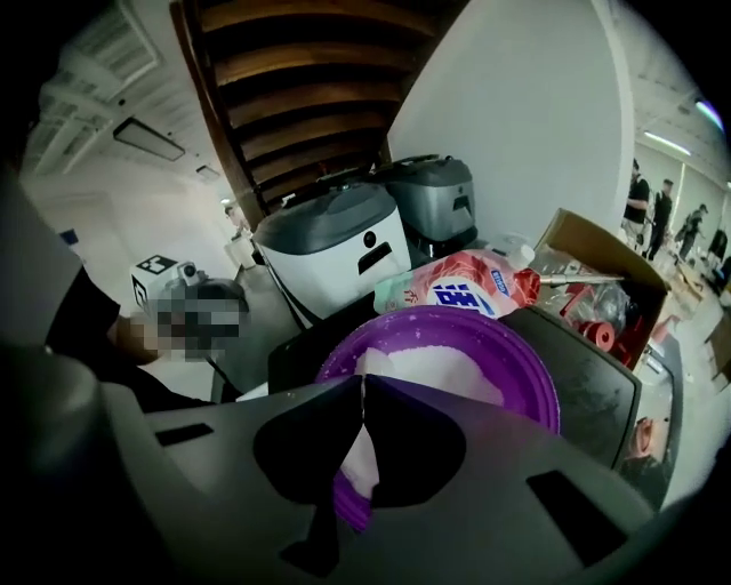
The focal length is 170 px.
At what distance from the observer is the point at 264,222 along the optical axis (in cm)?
60.8

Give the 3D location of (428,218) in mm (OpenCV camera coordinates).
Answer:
(353, -391, 854)

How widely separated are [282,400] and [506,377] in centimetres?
16.8

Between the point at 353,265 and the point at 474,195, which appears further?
the point at 474,195

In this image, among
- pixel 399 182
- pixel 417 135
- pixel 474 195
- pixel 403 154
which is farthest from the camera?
pixel 403 154

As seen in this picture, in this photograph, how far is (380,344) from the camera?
163mm

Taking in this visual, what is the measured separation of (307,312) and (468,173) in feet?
3.742

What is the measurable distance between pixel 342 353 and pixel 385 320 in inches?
1.92

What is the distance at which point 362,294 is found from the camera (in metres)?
0.601

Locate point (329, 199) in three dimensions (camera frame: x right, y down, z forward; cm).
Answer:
(-9.7, -26.4, 45.5)

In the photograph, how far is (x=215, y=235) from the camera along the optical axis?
2.896m

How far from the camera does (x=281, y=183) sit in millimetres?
1343

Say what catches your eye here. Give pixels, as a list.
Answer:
- scoop (374, 362)

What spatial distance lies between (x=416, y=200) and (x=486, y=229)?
0.589 m

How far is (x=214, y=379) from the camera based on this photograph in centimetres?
136.2

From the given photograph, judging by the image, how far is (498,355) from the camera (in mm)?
120

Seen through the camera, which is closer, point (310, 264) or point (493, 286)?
point (493, 286)

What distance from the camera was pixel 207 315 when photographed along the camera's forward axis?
0.158 m
